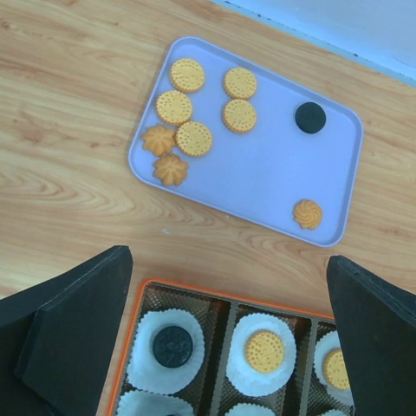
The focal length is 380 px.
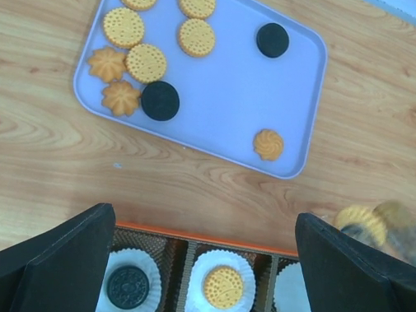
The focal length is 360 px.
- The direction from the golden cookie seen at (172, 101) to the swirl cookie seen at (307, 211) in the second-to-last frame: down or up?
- Down
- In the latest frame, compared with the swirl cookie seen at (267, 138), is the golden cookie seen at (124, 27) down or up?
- Up
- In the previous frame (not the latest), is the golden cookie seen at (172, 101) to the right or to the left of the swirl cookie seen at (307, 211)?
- Left
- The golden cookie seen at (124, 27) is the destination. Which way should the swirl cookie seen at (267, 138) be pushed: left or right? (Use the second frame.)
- Left
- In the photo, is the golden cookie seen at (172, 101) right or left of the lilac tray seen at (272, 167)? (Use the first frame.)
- Left
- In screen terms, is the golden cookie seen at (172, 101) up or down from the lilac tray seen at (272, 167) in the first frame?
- Up
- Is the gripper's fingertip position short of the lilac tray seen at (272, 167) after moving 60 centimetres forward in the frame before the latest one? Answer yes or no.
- No
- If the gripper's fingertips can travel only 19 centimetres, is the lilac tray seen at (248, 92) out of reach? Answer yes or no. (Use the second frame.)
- Yes
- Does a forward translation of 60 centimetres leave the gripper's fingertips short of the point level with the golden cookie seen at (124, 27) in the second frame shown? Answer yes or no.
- No
